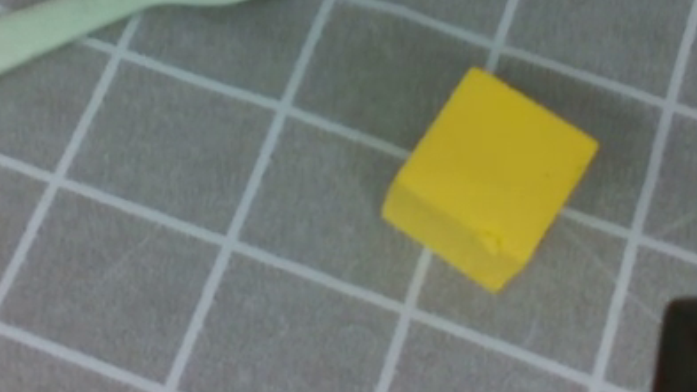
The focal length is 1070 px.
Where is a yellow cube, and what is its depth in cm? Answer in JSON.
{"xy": [490, 176], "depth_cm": 24.7}
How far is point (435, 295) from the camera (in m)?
0.27
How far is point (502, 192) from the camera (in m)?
0.25
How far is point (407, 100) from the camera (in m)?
0.29
